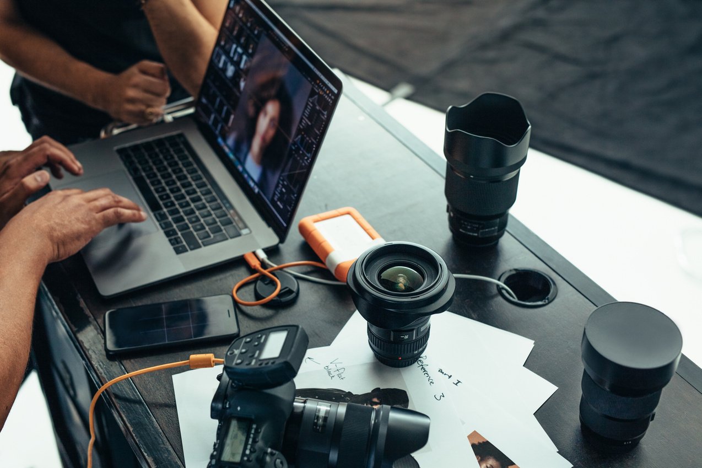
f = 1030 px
[INFO] the wide angle lens at x=399, y=297 depth value: 1.04 m
[INFO] the telephoto lens at x=483, y=166 tip-to-tip length: 0.18 m
[INFO] the wide angle lens at x=399, y=297 grasp width: 0.10 m
[INFO] width (the telephoto lens at x=483, y=166): 0.08 m
[INFO] point-to-point distance the laptop keyboard at x=181, y=194–the telephoto lens at x=483, y=166: 0.40 m
